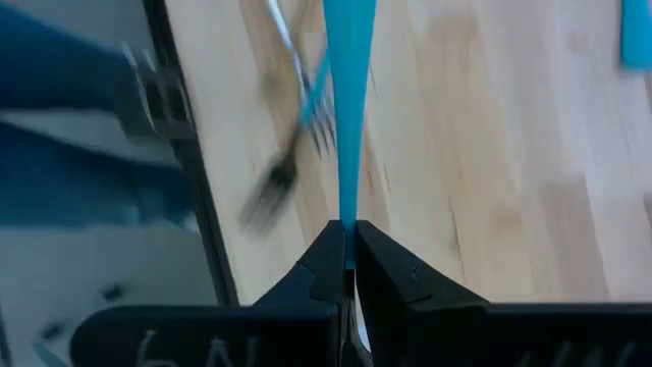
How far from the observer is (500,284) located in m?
0.24

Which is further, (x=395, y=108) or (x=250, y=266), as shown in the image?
(x=250, y=266)

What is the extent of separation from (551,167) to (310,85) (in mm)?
181

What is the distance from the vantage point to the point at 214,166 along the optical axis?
0.920 feet

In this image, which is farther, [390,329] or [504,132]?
[504,132]

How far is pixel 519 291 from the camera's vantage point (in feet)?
0.78

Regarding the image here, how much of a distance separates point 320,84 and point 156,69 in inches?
5.03

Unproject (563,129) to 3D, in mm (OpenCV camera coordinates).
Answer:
(161, -36, 222)

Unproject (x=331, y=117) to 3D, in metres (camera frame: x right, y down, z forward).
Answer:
(0.006, -0.050, 0.255)

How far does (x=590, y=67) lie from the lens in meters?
0.21

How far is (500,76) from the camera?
0.747 ft

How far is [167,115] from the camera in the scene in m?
0.25

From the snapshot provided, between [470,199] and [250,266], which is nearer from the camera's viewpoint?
[470,199]

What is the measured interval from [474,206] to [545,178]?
5.0 centimetres

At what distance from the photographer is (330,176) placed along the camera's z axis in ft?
0.85

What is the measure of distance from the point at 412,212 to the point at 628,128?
0.15 metres

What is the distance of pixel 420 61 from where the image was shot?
23.8 centimetres

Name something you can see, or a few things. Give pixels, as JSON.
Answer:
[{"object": "teal-handled fork", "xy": [348, 102]}]
